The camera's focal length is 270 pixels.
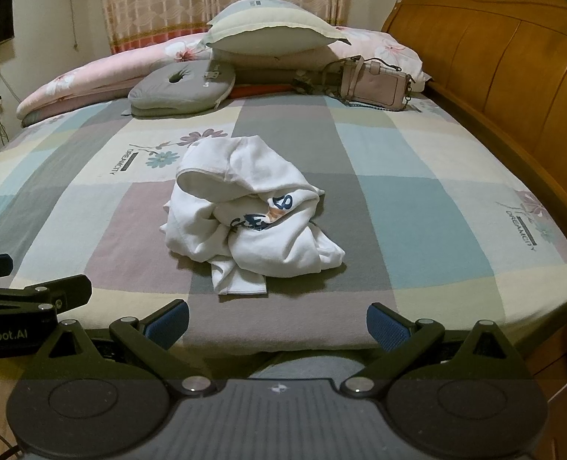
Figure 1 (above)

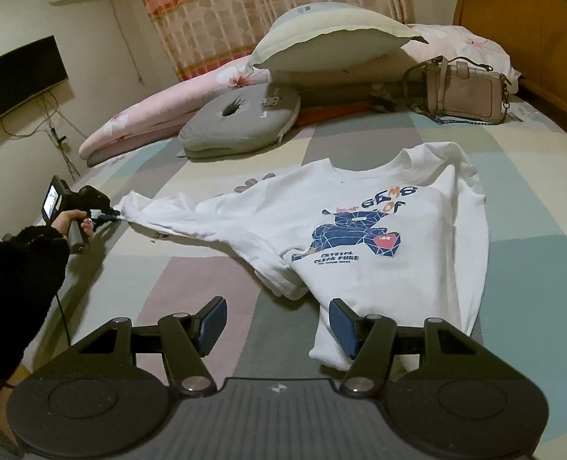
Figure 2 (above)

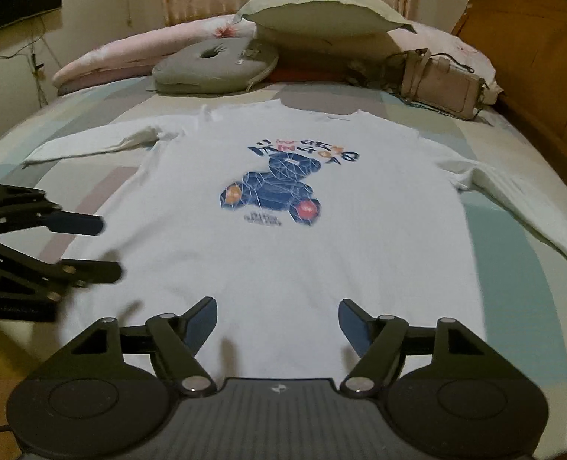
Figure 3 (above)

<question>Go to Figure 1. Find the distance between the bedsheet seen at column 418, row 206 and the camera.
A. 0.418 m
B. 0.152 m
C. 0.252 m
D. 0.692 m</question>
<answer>A. 0.418 m</answer>
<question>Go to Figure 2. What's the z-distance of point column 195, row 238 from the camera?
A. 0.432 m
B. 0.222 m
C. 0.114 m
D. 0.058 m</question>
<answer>A. 0.432 m</answer>
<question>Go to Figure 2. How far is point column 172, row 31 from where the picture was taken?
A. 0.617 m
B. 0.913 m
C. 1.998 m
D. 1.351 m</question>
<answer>C. 1.998 m</answer>
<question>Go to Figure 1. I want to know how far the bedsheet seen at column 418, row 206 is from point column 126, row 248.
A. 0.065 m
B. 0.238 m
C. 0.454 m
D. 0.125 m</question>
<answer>C. 0.454 m</answer>
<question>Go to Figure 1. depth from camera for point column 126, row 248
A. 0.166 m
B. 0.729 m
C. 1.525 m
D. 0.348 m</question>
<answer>D. 0.348 m</answer>
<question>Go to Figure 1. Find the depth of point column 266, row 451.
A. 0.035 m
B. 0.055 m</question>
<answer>A. 0.035 m</answer>
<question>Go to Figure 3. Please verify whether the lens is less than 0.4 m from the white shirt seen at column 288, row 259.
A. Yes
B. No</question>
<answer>A. Yes</answer>
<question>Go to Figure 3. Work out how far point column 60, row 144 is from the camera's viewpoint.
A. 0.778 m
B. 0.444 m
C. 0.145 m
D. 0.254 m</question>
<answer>B. 0.444 m</answer>
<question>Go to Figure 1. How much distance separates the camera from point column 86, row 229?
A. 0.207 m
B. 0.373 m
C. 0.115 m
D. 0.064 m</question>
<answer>B. 0.373 m</answer>
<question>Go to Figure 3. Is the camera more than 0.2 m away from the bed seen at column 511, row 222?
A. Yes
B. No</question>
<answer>A. Yes</answer>
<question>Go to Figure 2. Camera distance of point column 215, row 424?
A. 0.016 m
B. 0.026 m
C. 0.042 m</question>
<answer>C. 0.042 m</answer>
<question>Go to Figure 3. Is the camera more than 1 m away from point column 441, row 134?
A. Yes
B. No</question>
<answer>B. No</answer>
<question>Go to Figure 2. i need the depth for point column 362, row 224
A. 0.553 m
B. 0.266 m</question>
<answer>B. 0.266 m</answer>
